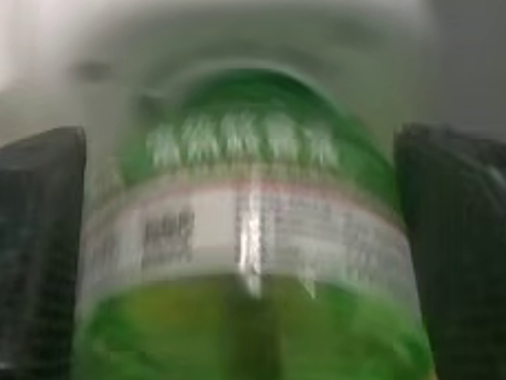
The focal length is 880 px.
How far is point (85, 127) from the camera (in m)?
0.113
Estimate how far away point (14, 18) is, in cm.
12.5
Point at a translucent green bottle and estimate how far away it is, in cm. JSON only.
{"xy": [253, 314], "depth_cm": 8.1}
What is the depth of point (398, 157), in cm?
9.4
